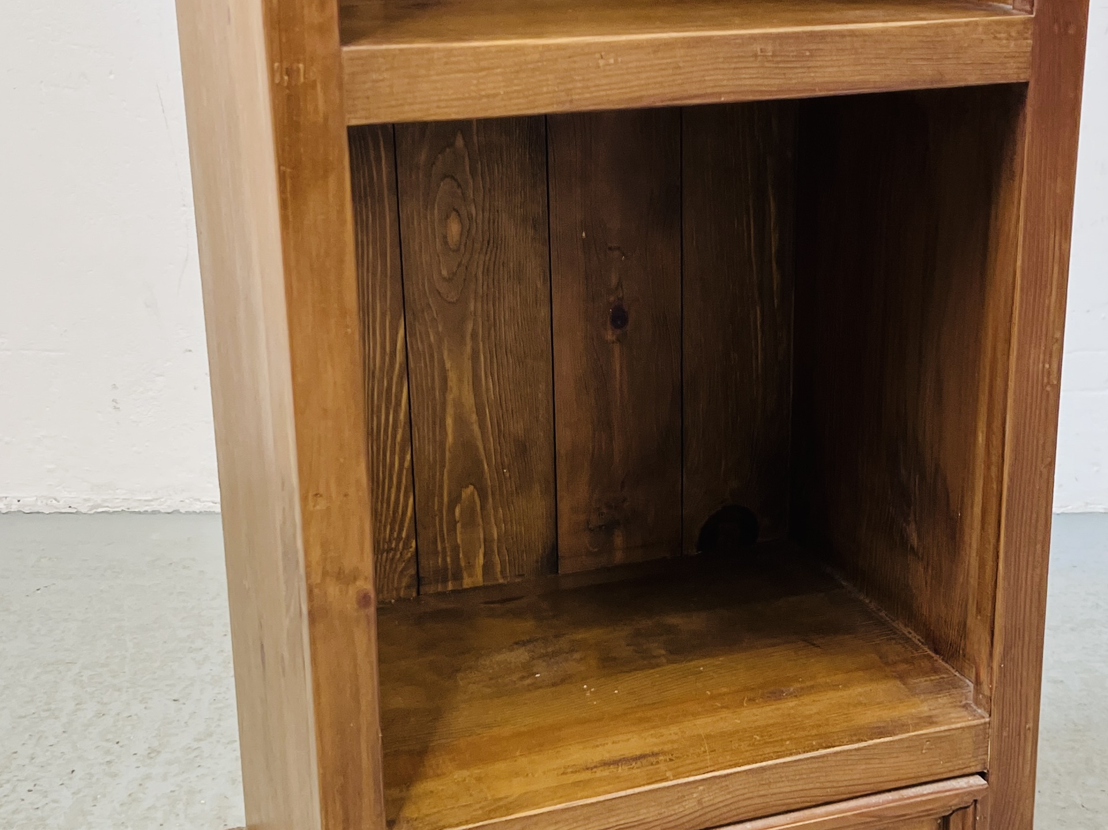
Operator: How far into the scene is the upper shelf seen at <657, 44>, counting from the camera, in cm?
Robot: 126.6 cm
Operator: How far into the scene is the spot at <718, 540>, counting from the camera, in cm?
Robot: 174.8 cm
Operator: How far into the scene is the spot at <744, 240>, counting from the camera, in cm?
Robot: 168.5 cm
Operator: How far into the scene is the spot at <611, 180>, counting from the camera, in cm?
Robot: 163.5 cm
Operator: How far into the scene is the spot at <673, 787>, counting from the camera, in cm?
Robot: 139.1 cm
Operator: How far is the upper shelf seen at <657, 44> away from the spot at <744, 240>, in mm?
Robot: 428 mm
